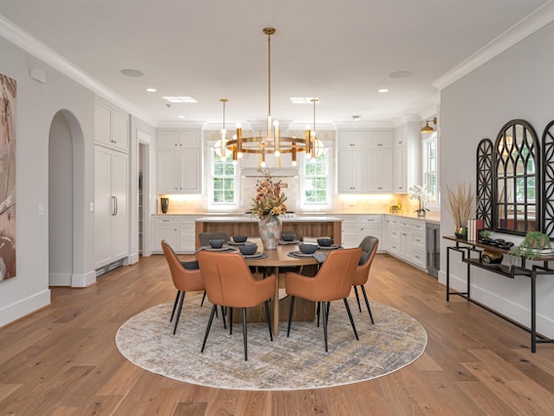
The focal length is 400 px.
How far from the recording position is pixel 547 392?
2.50 meters

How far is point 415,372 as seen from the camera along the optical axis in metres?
2.80

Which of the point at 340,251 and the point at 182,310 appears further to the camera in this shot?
the point at 182,310

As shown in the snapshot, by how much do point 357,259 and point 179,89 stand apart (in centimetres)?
404

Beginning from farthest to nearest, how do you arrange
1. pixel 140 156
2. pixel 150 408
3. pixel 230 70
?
pixel 140 156
pixel 230 70
pixel 150 408

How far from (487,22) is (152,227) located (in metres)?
6.86

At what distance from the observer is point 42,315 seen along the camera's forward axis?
4154 mm

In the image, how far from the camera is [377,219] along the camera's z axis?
8537 mm

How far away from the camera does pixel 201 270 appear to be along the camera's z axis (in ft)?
10.5

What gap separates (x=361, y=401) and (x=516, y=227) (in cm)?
250

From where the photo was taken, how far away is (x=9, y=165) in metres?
3.83

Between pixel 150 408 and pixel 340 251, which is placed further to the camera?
pixel 340 251

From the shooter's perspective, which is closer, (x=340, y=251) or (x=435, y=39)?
(x=340, y=251)

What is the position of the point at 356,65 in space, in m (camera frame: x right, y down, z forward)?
(0.96, -1.72, 4.87)

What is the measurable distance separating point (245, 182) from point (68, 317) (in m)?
5.30

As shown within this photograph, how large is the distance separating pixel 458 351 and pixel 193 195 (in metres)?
6.77

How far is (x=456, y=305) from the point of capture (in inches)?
179

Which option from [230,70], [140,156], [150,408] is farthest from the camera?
[140,156]

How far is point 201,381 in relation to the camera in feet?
8.75

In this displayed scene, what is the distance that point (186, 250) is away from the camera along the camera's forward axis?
8.49 meters

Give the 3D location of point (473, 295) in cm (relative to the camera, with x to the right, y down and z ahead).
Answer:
(231, 103, 472)

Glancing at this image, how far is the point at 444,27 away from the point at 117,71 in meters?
3.84

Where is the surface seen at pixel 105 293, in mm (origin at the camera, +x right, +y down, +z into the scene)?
(-2149, 1072, 5089)
